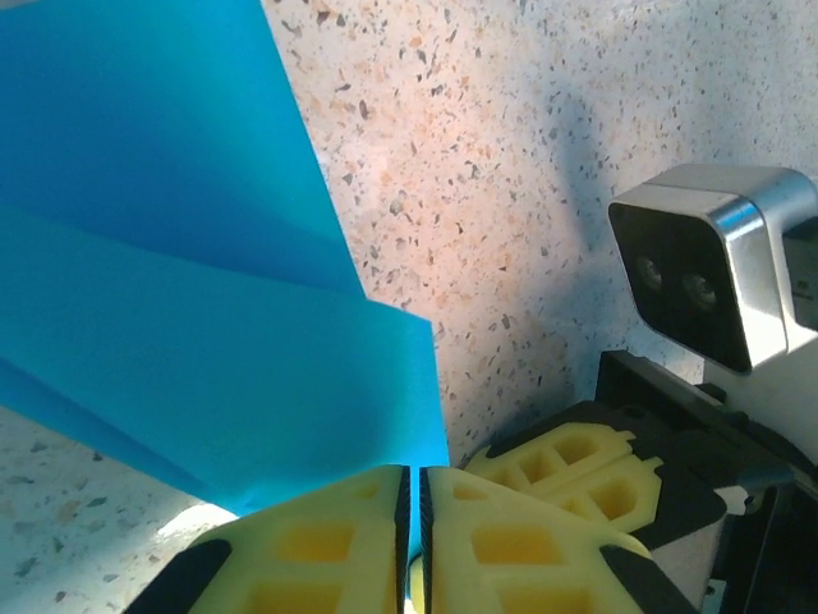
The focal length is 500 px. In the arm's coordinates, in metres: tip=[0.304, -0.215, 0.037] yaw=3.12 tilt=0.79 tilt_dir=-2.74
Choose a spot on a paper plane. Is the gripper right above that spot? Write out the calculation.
Paper plane: at (192, 294)
Where the gripper would land: (343, 446)
Error right in the picture ≈ -0.029 m
Error up in the picture ≈ 0.037 m
Picture right, in the arm's axes = (cos(yaw), sin(yaw)) = (cos(3.12), sin(3.12)) = (-1.000, 0.022)
Picture up, in the arm's axes = (-sin(yaw), cos(yaw)) = (-0.022, -1.000)
Move = error right * picture right + error up * picture up = -0.029 * (-1.000, 0.022) + 0.037 * (-0.022, -1.000) = (0.028, -0.038) m
New position = tip + move = (0.304, -0.215) + (0.028, -0.038) = (0.332, -0.253) m
Distance to move = sqrt(0.028^2 + (-0.038)^2) = 0.047 m
Lined up (within 0.02 m)? 0.047 >= 0.02, so no
